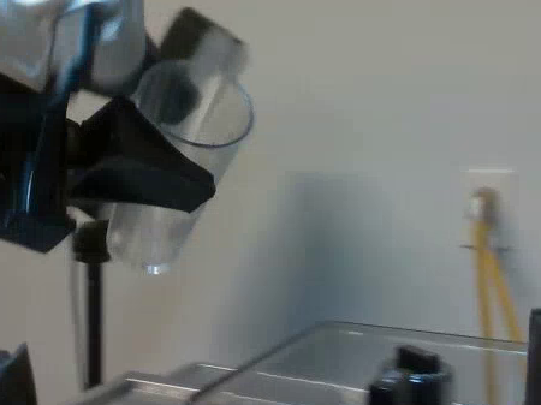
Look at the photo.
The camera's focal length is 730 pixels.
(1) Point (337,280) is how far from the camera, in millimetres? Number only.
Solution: 1262
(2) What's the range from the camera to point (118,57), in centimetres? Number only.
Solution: 22.8
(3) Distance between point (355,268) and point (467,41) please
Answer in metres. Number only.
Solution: 0.408
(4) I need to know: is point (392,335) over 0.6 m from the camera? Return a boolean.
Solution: false
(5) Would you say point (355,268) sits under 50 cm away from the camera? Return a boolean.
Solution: false
